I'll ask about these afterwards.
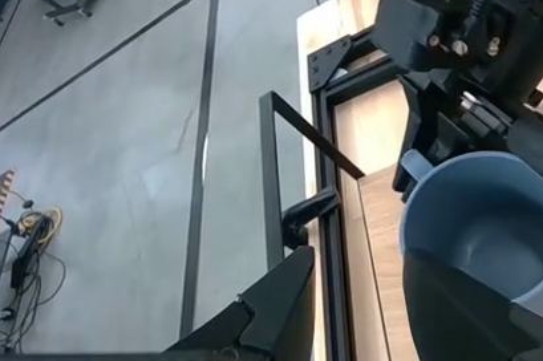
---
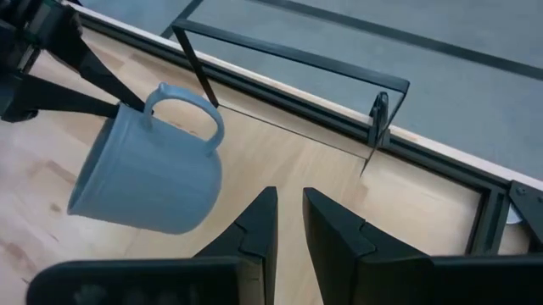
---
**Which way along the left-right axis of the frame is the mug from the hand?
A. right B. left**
B

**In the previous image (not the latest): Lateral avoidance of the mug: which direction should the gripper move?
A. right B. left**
B

